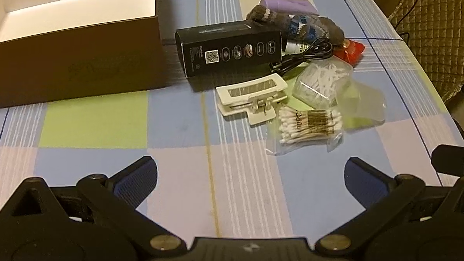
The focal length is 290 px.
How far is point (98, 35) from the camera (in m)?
0.270
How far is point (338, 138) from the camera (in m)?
0.334
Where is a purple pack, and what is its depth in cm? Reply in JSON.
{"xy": [289, 6], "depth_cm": 48.3}
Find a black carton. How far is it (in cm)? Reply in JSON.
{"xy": [229, 54], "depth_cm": 35.0}
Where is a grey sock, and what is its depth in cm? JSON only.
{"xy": [297, 27], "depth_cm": 40.2}
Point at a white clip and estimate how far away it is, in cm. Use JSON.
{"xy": [253, 97], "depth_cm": 33.4}
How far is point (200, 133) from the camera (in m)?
0.332
